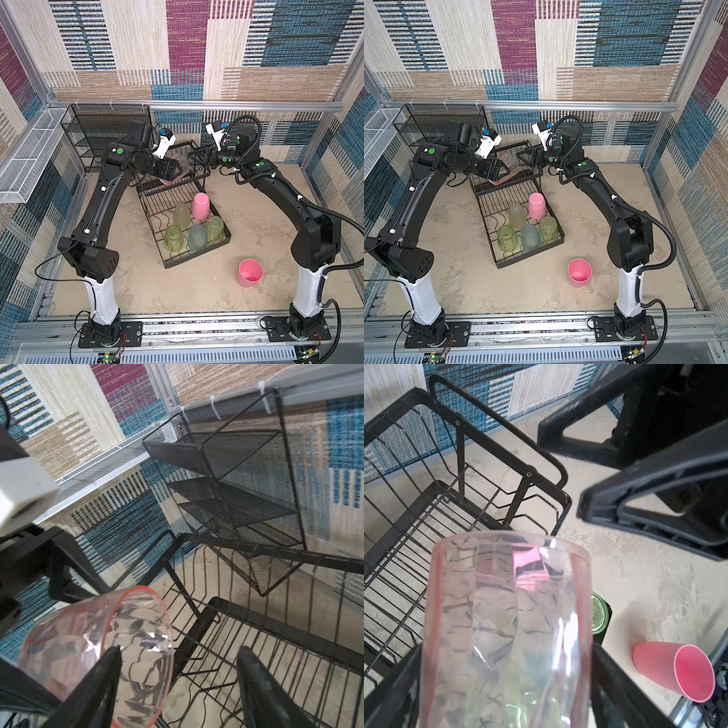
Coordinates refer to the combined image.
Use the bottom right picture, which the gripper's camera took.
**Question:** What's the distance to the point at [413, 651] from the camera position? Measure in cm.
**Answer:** Around 7.8 centimetres.

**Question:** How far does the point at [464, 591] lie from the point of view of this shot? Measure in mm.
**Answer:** 67 millimetres, roughly.

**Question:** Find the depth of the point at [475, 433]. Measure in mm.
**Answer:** 207 millimetres, roughly.

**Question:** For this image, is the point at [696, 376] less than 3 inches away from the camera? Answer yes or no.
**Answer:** No

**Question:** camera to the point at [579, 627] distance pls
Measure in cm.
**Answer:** 7.9 centimetres.

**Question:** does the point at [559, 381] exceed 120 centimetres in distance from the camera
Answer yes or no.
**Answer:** No

